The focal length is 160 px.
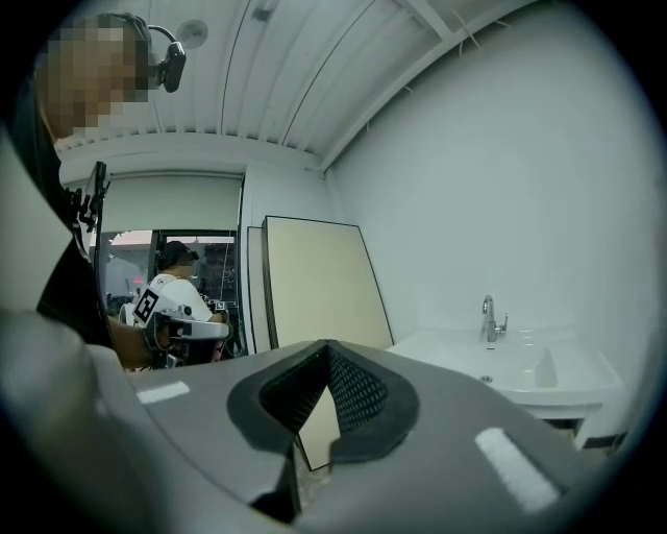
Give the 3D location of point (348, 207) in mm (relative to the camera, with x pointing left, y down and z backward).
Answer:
(-230, -661, -1757)

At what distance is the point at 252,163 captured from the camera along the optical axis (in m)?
1.56

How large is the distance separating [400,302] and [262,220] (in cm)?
150.7

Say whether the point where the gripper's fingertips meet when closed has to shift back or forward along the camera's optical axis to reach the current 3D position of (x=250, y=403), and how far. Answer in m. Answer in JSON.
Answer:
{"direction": "back", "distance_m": 0.058}

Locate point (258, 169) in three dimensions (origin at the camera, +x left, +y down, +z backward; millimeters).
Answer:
(811, -1102, -1589)

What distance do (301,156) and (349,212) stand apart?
103.1cm

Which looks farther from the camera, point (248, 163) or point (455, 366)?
point (248, 163)

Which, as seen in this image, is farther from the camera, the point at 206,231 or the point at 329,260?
the point at 206,231

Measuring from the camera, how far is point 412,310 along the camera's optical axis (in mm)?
1103

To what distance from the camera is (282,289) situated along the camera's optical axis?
1.00 m

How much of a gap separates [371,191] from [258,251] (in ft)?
4.00

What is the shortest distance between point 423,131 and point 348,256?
1.22 m

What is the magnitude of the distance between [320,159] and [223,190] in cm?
131.7

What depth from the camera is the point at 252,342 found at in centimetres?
121.7

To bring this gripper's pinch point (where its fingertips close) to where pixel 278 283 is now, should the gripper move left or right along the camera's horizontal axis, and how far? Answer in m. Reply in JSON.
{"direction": "left", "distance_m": 0.321}

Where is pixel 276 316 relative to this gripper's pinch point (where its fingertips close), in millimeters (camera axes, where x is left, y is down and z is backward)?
(313, 270, -812)

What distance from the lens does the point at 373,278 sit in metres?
1.41

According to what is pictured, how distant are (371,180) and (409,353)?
1.50 meters

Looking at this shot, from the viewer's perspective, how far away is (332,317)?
1.08m

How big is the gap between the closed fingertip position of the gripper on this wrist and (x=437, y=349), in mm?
932

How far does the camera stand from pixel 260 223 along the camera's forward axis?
1488 millimetres

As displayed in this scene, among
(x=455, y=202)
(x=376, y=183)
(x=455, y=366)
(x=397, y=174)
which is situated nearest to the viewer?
(x=455, y=366)

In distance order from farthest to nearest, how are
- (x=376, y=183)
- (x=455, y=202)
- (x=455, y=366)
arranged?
(x=376, y=183), (x=455, y=202), (x=455, y=366)

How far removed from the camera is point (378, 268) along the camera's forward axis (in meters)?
1.40

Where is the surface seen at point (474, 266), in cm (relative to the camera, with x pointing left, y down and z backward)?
(-86.5, 1.4, -73.8)

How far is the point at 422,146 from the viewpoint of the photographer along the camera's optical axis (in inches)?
37.37

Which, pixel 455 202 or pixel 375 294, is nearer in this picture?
pixel 455 202
